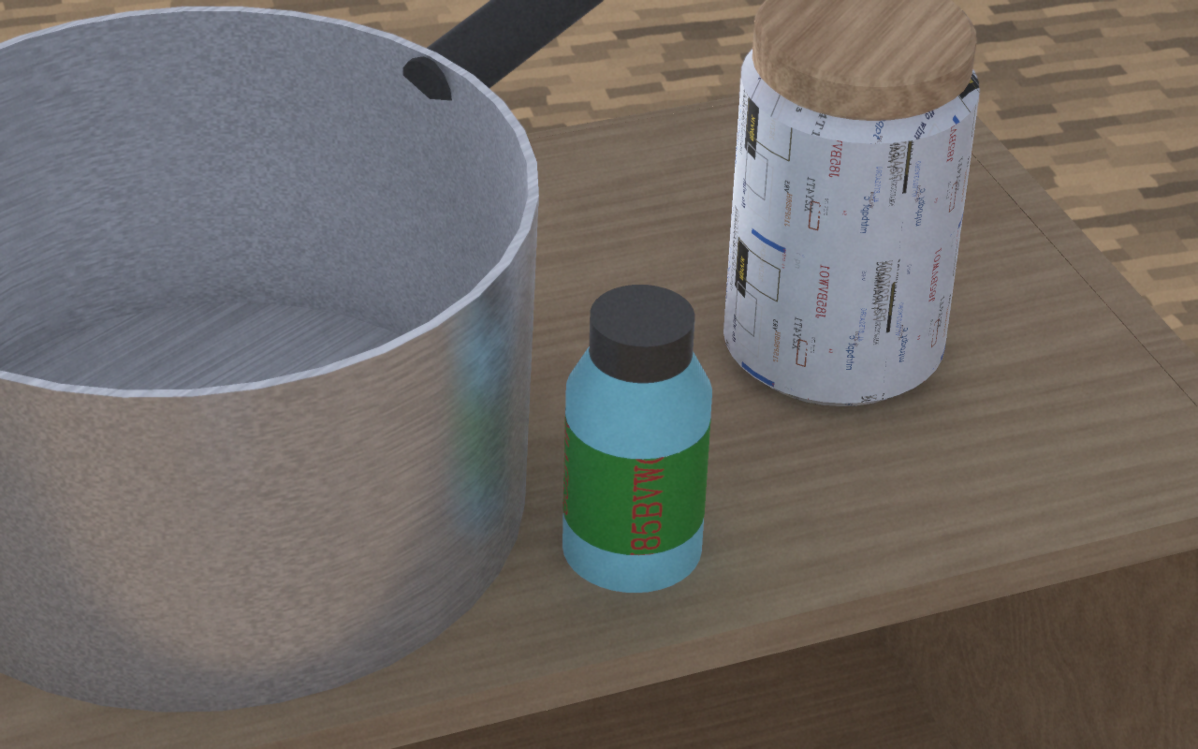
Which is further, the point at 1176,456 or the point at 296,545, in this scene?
the point at 1176,456

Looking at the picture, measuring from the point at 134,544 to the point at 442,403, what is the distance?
9.0 cm

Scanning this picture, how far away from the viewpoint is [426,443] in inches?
27.58

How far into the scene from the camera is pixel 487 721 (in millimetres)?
742

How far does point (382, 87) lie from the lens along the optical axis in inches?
31.80

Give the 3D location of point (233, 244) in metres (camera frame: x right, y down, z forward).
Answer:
(-0.122, -0.043, 0.858)

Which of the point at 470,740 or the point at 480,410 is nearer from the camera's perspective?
the point at 480,410

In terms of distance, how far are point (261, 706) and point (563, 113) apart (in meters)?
2.597

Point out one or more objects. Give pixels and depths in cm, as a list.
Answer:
- jar [849,195]: 78.5 cm

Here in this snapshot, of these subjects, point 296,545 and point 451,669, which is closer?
point 296,545

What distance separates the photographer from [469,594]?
756 mm

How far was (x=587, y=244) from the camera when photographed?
2.993 ft

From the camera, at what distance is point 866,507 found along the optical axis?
80.2cm

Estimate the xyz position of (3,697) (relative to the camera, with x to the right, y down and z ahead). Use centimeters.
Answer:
(-16.9, 9.1, 72.7)

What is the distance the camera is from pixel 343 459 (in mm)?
682

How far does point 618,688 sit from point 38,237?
243 millimetres

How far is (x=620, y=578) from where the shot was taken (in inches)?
30.12

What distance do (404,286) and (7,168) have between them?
133 mm
